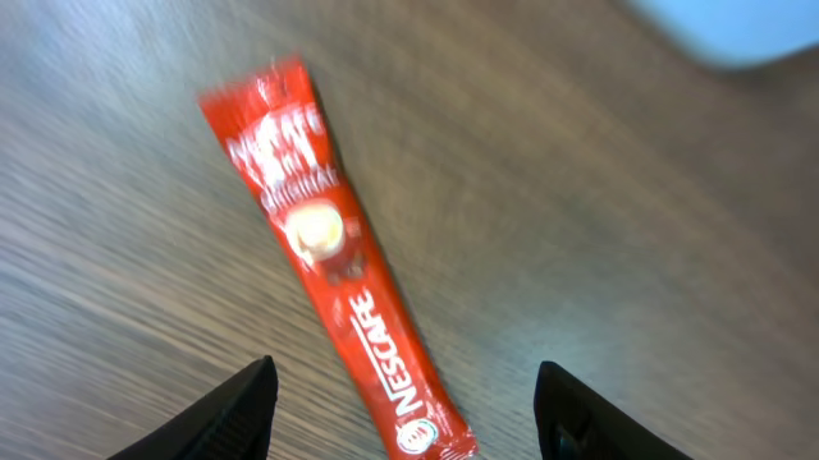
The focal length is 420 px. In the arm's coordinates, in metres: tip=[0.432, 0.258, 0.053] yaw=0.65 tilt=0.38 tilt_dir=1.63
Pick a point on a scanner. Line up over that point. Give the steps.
Scanner: at (736, 26)
Where the gripper would land: (371, 307)
Error right in the picture ≈ 0.151 m
Error up in the picture ≈ 0.110 m
Picture right, in the arm's axes = (cos(yaw), sin(yaw)) = (cos(0.65), sin(0.65)) = (0.796, 0.605)
Picture up, in the arm's axes = (-sin(yaw), cos(yaw)) = (-0.605, 0.796)
Move = error right × picture right + error up × picture up = 0.151 × (0.796, 0.605) + 0.110 × (-0.605, 0.796) = (0.054, 0.179) m
Goal = tip + move = (0.432, 0.258) + (0.054, 0.179) = (0.486, 0.437) m
Length of the move = √(0.054² + 0.179²) = 0.187 m
Lined up before the move (within 0.02 m)? 0.187 ≥ 0.02, so no
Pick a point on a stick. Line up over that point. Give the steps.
Stick: at (339, 307)
Where the gripper would land: (371, 307)
Error right in the picture ≈ -0.011 m
Error up in the picture ≈ 0.000 m
Picture right, in the arm's axes = (cos(yaw), sin(yaw)) = (cos(0.65), sin(0.65)) = (0.796, 0.605)
Picture up, in the arm's axes = (-sin(yaw), cos(yaw)) = (-0.605, 0.796)
Move = error right × picture right + error up × picture up = -0.011 × (0.796, 0.605) + 0.000 × (-0.605, 0.796) = (-0.009, -0.007) m
Goal = tip + move = (0.432, 0.258) + (-0.009, -0.007) = (0.423, 0.251) m
Length of the move = √((-0.009)² + (-0.007)²) = 0.011 m
Lined up before the move (within 0.02 m)? 0.011 < 0.02, so yes
